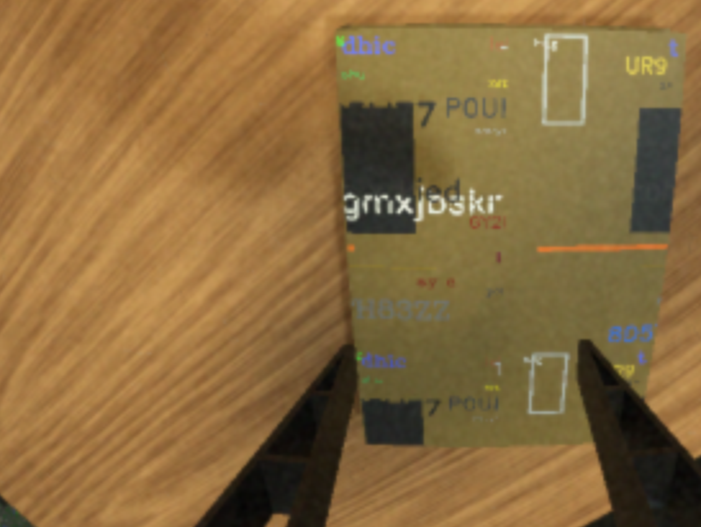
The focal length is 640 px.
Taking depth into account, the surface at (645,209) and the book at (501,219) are 6.3 cm apart.
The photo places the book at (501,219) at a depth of 26.3 cm.
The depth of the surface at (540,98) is 23.8 cm.
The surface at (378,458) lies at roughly 36.6 cm from the camera.
